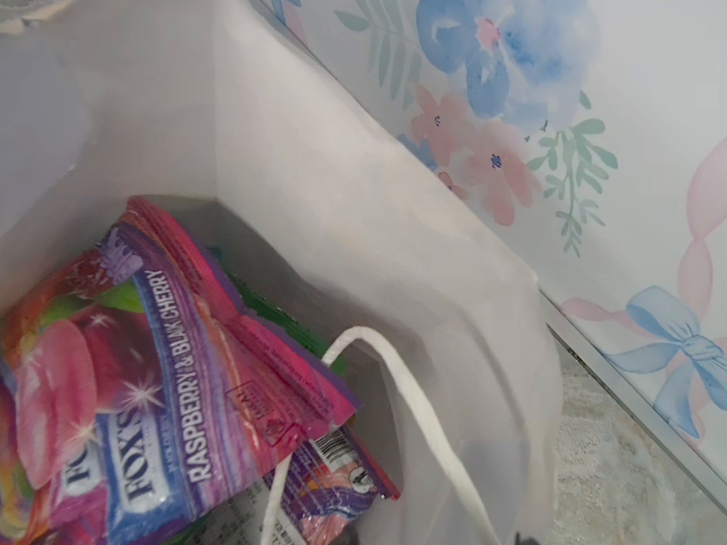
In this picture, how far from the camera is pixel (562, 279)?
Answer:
Approximately 44 centimetres.
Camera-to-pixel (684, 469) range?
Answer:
Approximately 41 centimetres.
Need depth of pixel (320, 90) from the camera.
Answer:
Approximately 13 centimetres.
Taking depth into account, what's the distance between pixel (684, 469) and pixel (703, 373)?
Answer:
Approximately 10 centimetres.
